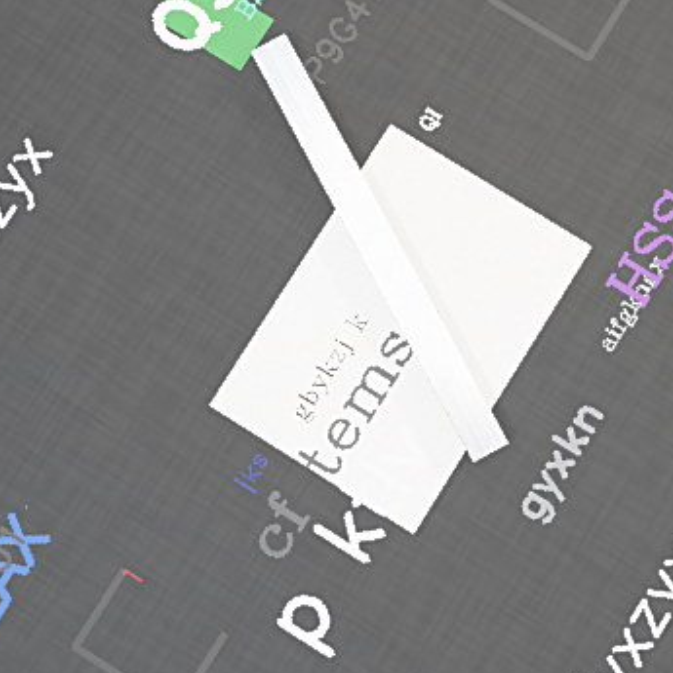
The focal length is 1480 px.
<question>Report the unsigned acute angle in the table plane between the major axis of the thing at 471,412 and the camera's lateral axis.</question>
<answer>~62°</answer>
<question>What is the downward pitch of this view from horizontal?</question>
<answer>~81°</answer>
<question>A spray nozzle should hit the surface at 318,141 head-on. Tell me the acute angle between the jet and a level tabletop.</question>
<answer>~90°</answer>
